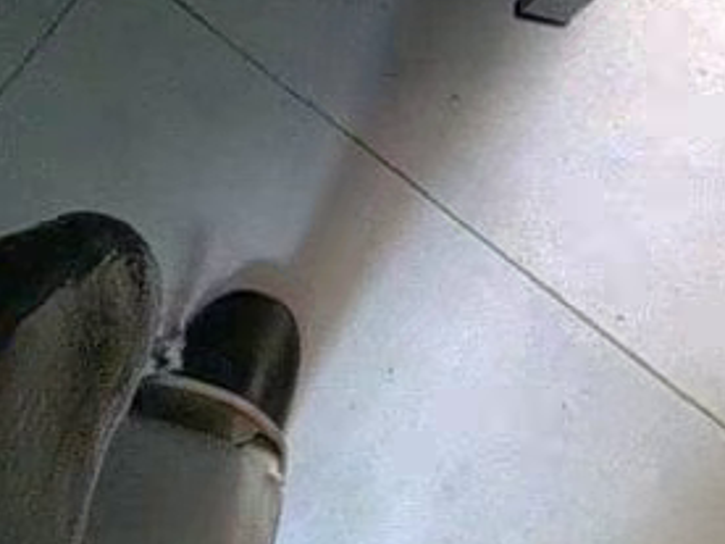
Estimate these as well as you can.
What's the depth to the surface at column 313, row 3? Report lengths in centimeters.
roughly 64.2 cm
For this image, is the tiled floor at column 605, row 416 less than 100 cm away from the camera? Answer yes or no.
yes
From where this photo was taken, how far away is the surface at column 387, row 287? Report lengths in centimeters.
roughly 65.8 cm
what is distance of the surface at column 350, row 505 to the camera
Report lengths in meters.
roughly 0.664 m
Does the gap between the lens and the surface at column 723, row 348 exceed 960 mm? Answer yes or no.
no
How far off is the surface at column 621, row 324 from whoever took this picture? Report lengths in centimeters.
roughly 67.1 cm
